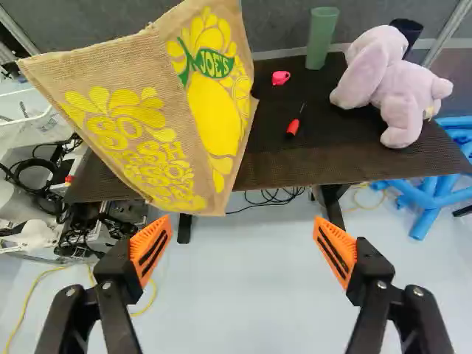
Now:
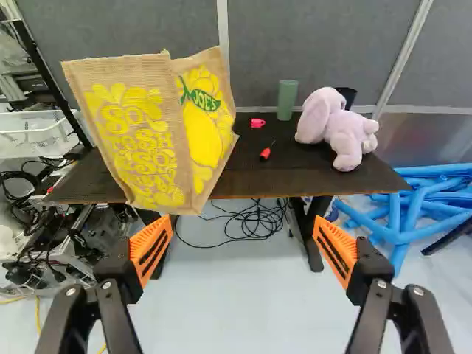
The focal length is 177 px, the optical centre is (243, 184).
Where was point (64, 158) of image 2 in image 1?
[71, 139]
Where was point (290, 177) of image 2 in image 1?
[325, 159]
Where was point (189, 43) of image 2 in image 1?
out of view
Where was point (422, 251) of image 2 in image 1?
[454, 213]
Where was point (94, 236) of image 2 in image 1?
[123, 212]
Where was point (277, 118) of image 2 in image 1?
[306, 66]
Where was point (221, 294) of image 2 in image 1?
[246, 256]
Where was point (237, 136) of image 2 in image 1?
[257, 101]
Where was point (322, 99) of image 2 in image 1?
[379, 49]
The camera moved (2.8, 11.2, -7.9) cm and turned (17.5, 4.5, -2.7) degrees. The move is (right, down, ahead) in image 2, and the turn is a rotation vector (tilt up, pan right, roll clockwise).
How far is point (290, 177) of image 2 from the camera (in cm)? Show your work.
Same point in image 1: (325, 159)
Lens distortion: small
Corrected for the turn = (325, 159) rotated by (-17.5, -4.5, 2.7) degrees = (309, 217)
Disparity in y = 217 - 177 = 40 px
Pixels from centre = 217 - 184 = 33 px
Depth = (focal length * move down - pixels from centre * move ahead) / disparity = (177 * 11.2 - 33 * (-7.9)) / 40 = (1982.4 - (-260.7)) / 40 = 2243.1 / 40 = 56.1 cm
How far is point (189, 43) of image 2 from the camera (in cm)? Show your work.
Same point in image 1: out of view, so can't triangulate
Depth by eye ~ 75.2 cm
